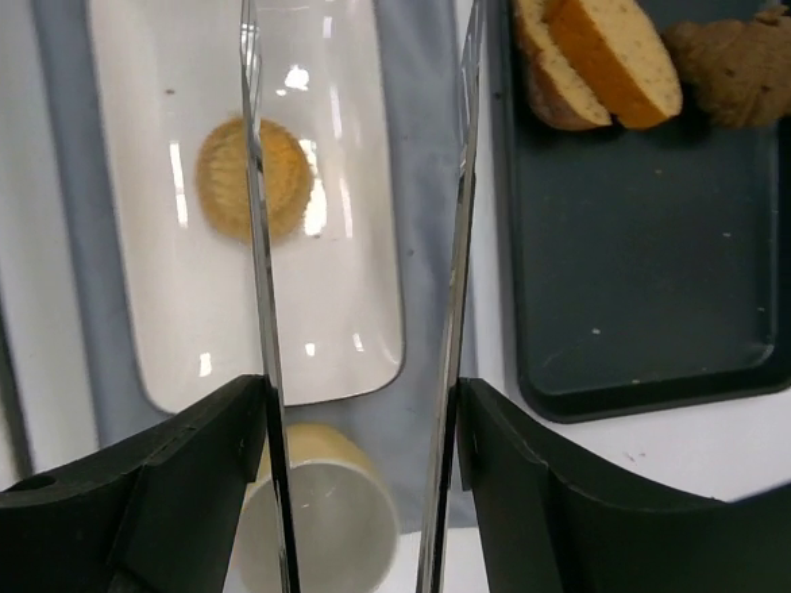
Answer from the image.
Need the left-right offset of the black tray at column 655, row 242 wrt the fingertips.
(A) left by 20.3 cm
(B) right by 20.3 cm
(B)
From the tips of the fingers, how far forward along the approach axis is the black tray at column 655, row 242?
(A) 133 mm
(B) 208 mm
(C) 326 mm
(B)
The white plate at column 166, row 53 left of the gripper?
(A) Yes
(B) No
(A)
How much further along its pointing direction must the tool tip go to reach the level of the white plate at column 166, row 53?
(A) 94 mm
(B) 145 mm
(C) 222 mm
(C)
